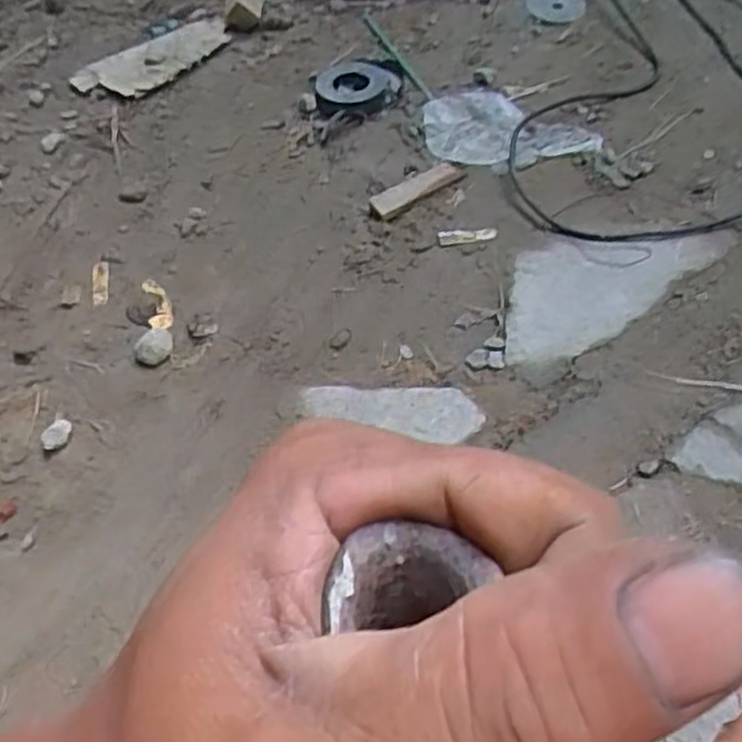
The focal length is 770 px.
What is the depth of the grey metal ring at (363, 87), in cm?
91.7
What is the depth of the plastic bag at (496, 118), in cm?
86.0
